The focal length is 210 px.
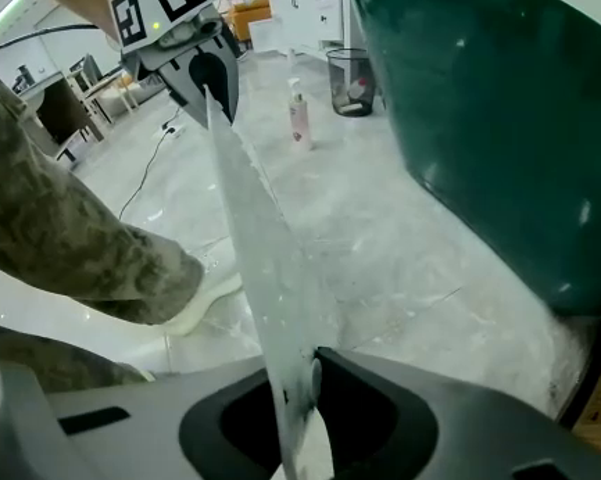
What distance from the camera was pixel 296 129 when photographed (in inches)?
29.83

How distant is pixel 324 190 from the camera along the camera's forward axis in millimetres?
680

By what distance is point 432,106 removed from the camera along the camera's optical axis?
16.05 inches

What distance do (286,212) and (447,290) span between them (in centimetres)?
50.7

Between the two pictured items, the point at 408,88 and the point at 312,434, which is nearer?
the point at 312,434

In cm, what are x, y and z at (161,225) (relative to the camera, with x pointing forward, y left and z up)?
(72.1, 52.2, 5.7)

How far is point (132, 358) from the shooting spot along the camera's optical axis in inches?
18.95

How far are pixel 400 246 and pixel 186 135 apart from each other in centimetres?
123.5

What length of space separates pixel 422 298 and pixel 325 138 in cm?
72.0

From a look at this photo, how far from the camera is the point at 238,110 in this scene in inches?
44.52

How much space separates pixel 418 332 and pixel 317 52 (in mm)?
1542

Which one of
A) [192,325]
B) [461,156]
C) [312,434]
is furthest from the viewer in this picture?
[192,325]

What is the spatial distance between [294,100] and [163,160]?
30.01 inches

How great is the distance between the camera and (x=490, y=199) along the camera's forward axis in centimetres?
40.5

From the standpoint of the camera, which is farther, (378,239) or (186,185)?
(186,185)

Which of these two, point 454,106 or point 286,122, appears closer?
point 454,106

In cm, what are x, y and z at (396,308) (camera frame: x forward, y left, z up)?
(45.5, -22.6, -16.3)

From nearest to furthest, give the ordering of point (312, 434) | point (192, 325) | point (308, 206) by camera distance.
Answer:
point (312, 434), point (192, 325), point (308, 206)

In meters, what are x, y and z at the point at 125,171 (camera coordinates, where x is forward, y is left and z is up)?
(1.004, 1.010, 0.398)

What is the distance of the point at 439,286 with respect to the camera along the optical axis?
0.462 metres

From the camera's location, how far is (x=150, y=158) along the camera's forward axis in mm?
1009

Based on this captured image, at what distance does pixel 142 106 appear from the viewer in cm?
171.3

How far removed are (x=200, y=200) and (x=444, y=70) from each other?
2.719 feet
